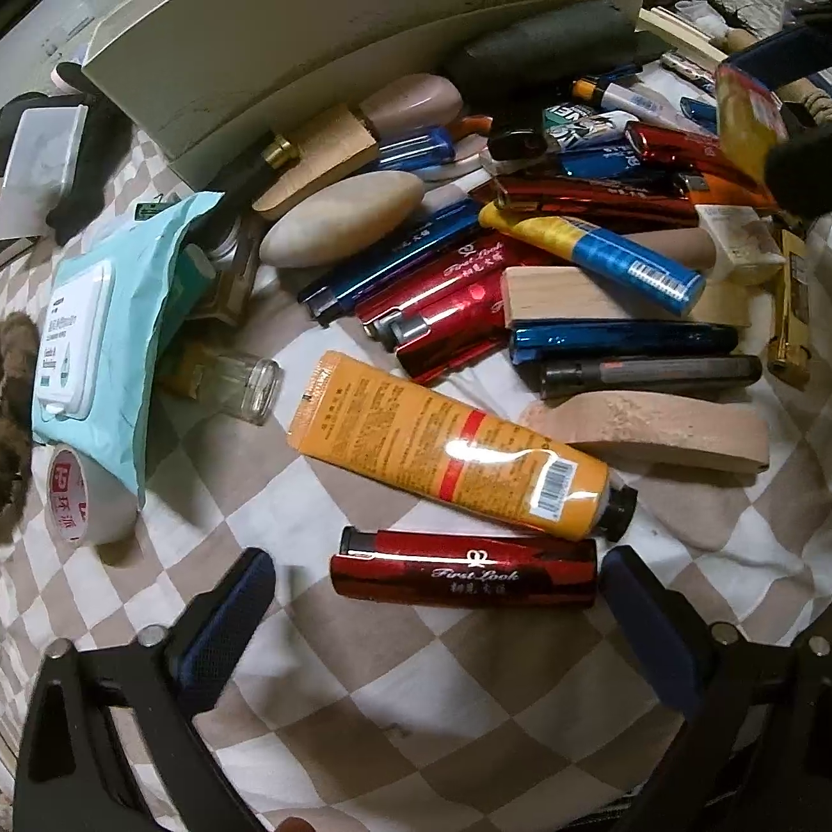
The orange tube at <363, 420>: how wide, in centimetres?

Something like 2.8 centimetres.

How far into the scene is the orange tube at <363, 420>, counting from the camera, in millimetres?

Roughly 122 millimetres from the viewpoint.

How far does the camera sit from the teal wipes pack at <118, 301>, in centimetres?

Estimated at 9.8 centimetres.

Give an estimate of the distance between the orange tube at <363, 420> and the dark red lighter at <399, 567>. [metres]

They're about 0.047 metres apart.

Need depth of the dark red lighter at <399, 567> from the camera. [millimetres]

110 millimetres from the camera.

